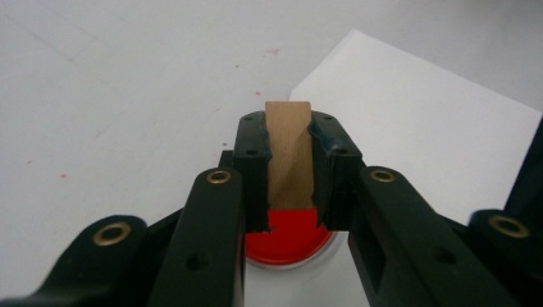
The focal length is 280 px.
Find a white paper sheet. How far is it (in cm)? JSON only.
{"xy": [434, 127], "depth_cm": 19.8}
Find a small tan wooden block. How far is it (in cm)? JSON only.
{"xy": [287, 113], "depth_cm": 10.0}
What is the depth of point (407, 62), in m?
0.221
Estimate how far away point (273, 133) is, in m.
0.099
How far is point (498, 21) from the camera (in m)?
0.231
